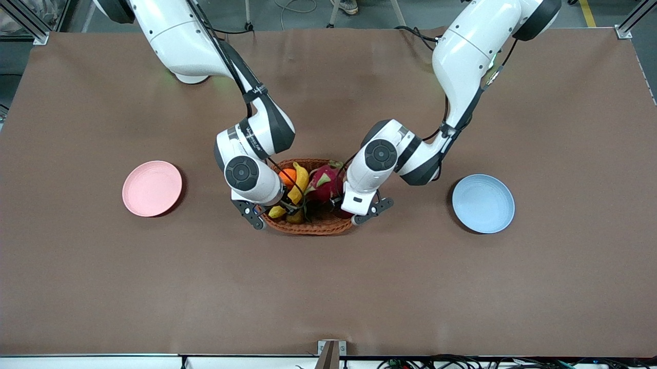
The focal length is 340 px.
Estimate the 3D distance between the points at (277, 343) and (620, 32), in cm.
173.5
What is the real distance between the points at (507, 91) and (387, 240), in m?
0.738
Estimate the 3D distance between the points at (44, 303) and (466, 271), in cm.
127.5
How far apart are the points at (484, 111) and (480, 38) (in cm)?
66.2
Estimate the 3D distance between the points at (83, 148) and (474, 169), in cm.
137.1
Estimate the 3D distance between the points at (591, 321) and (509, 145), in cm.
58.4
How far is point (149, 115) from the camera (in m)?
1.249
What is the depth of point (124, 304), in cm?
101.8
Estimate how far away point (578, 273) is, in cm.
102.5
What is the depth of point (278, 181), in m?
0.787
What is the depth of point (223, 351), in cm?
96.5
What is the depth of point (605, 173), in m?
1.141
